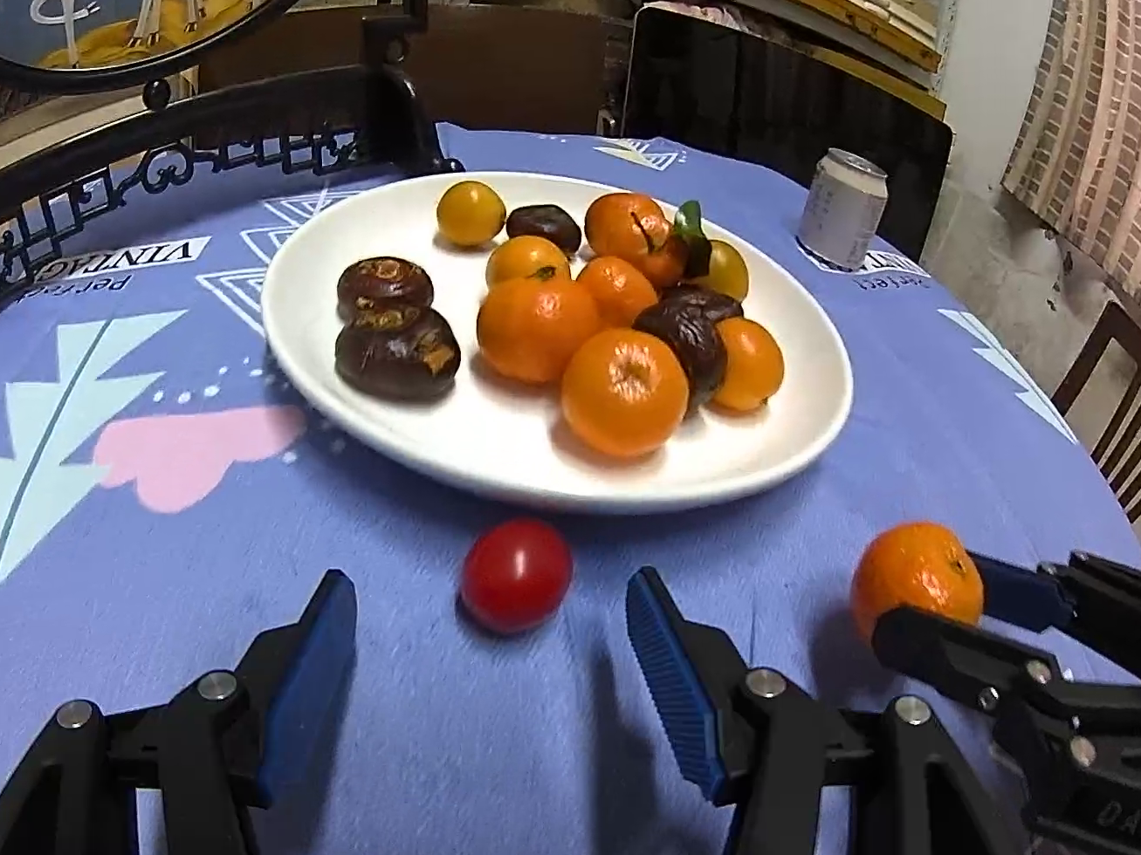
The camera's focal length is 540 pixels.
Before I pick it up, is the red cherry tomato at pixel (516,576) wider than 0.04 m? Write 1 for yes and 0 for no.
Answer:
0
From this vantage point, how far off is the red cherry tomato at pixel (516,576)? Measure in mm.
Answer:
approximately 128 mm
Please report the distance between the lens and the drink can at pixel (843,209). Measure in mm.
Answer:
approximately 323 mm
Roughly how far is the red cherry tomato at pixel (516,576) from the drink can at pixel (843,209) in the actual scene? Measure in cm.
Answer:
approximately 39 cm
